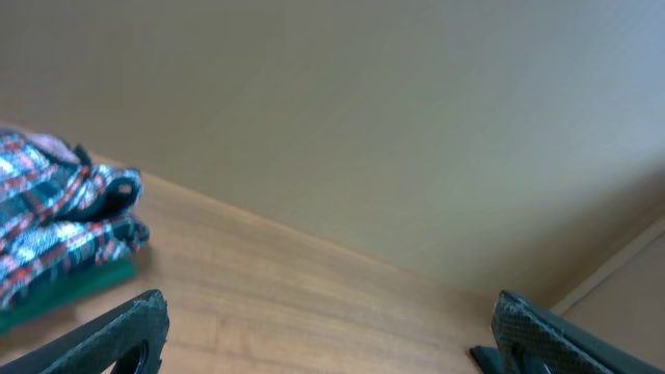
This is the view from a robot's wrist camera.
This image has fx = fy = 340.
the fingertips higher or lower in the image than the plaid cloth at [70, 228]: lower
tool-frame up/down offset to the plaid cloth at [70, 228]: down: 11.0 cm
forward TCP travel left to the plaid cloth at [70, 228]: 20.9 cm
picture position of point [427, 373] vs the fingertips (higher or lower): lower
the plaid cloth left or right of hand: left
